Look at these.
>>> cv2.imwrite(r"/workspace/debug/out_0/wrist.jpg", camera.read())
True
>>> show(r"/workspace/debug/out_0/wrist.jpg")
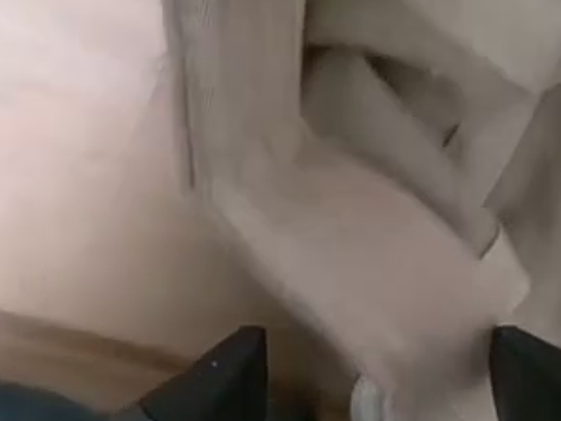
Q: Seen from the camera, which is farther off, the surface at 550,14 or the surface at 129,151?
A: surface at 129,151
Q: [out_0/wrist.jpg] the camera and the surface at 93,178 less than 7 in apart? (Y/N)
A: Y
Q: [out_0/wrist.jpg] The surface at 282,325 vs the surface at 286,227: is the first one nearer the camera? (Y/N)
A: N
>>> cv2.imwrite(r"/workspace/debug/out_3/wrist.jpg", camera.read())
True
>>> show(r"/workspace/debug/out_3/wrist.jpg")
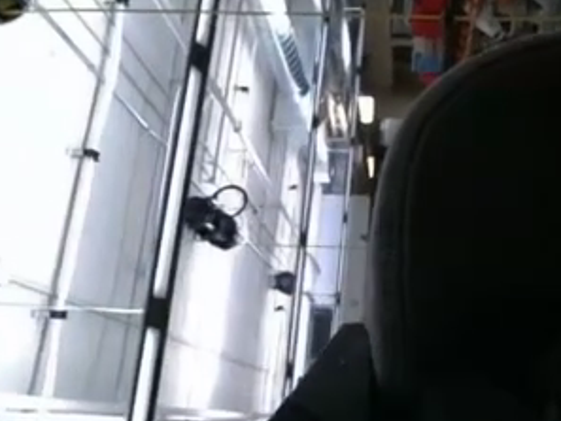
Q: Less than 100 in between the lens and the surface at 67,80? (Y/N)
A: N
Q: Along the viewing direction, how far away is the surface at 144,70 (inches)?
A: 164.2
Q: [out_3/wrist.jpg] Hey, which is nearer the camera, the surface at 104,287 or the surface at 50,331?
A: surface at 50,331
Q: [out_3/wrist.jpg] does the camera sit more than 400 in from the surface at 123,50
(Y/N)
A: N
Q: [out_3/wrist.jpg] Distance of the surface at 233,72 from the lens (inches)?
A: 218.7
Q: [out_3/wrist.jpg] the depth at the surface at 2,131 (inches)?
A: 118.5
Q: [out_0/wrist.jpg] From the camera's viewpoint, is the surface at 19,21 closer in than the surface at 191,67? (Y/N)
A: N
